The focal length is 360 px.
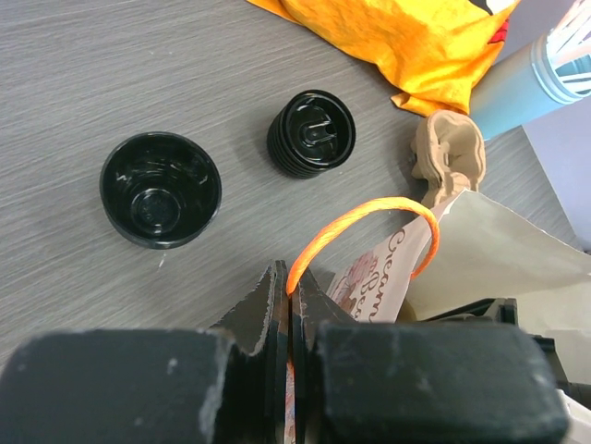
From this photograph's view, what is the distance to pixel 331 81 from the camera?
51.3 cm

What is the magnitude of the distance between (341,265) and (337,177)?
11.8 cm

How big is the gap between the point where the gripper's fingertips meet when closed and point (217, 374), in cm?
11.3

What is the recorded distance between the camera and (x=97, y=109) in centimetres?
38.2

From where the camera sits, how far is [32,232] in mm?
340

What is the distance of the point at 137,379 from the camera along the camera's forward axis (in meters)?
0.031

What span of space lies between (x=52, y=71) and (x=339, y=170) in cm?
34.5

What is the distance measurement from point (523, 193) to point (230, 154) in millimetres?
527

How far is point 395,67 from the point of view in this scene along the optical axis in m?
0.508

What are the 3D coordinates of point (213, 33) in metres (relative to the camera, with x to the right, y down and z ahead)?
(-0.104, -0.239, 0.452)

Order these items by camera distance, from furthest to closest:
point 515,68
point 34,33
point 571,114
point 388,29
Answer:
1. point 571,114
2. point 515,68
3. point 388,29
4. point 34,33

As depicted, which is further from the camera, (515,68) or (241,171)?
(515,68)

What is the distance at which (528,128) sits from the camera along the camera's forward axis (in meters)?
0.699

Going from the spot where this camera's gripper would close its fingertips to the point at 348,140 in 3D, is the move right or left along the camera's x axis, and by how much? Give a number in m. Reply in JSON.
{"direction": "right", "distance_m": 0.063}

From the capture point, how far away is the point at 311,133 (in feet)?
1.350

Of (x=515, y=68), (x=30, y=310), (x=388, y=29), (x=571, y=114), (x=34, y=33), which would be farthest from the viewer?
(x=571, y=114)

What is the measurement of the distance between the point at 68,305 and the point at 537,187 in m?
0.751

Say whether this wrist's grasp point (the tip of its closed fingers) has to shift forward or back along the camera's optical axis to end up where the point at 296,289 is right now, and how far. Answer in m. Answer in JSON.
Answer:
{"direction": "back", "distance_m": 0.037}

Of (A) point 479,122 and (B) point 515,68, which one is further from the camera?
(A) point 479,122

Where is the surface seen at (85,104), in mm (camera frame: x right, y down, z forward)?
(-222, -125, 378)

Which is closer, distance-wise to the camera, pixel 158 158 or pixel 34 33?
pixel 158 158

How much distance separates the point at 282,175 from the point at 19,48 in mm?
301

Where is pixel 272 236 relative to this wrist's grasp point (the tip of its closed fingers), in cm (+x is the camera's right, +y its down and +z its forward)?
(-2.5, -0.3, 28.8)

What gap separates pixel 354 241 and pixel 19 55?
16.62 inches

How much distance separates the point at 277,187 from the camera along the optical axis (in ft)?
1.480

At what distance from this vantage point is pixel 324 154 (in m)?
0.415

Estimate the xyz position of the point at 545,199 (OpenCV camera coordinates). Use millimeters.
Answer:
(462, -46, 666)
